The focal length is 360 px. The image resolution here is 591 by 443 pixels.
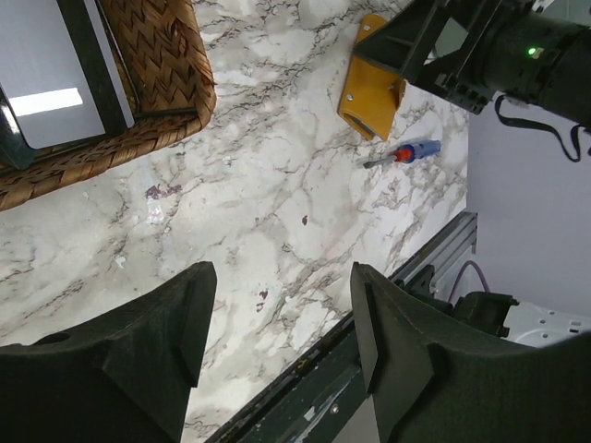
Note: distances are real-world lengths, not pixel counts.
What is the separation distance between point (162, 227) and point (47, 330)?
0.279ft

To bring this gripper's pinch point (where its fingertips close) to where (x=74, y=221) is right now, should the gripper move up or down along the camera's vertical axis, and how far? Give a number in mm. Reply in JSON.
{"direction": "up", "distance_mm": 22}

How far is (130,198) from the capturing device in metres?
0.219

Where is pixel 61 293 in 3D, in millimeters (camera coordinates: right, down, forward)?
(-132, 37, 199)

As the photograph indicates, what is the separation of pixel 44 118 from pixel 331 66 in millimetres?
245

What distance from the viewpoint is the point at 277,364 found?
34.9 cm

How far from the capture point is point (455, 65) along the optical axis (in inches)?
10.93

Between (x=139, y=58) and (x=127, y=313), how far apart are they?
15.3 centimetres

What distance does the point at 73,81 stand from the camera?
0.186m

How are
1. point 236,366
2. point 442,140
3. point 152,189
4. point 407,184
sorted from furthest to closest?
point 442,140 → point 407,184 → point 236,366 → point 152,189

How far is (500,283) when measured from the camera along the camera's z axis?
74.7 centimetres

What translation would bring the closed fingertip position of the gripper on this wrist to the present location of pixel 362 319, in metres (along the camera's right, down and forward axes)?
(0.030, 0.015, -0.018)

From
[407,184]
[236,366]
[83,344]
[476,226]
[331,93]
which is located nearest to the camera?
[83,344]

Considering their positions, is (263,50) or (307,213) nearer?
(263,50)

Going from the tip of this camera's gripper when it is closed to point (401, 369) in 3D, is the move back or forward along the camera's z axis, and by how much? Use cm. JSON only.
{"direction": "back", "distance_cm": 6.3}

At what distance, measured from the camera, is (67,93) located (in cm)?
18.5

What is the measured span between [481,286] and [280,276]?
2.004 ft

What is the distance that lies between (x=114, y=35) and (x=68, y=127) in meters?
0.058

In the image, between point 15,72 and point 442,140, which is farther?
point 442,140

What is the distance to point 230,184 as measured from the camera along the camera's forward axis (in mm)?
273

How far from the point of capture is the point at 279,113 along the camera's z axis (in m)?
0.299

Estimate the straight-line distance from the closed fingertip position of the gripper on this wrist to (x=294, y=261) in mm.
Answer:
194

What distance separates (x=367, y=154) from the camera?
0.407m

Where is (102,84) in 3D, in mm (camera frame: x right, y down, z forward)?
(-107, -77, 194)

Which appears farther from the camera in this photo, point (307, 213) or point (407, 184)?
point (407, 184)

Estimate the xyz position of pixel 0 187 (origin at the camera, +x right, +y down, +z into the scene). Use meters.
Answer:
(-0.111, -0.014, 0.133)

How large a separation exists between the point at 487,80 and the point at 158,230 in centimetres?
27.4
